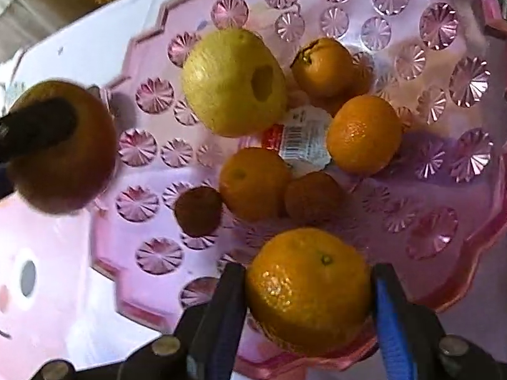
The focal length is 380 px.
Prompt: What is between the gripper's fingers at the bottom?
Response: An orange citrus fruit.

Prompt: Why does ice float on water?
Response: Ice is less dense than liquid water.

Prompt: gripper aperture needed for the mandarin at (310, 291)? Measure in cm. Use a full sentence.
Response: The real width of the mandarin at (310, 291) is roughly 4.0 cm.

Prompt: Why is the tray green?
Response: The tray isn't green; it's pink.

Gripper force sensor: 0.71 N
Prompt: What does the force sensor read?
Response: 0.71 N.

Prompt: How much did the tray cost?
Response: Can't tell from the photo.

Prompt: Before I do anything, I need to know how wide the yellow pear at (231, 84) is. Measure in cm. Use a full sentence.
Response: Edge to edge, the yellow pear at (231, 84) spans 5.9 cm.

